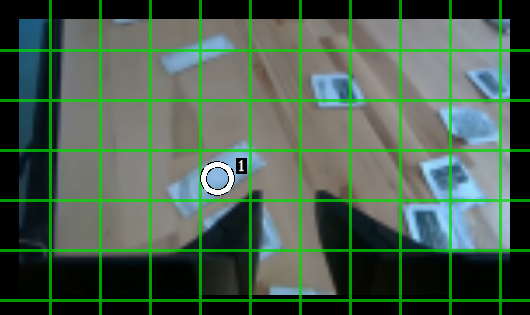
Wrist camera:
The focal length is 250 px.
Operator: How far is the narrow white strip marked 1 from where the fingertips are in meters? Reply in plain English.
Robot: 0.134 m, roughly.
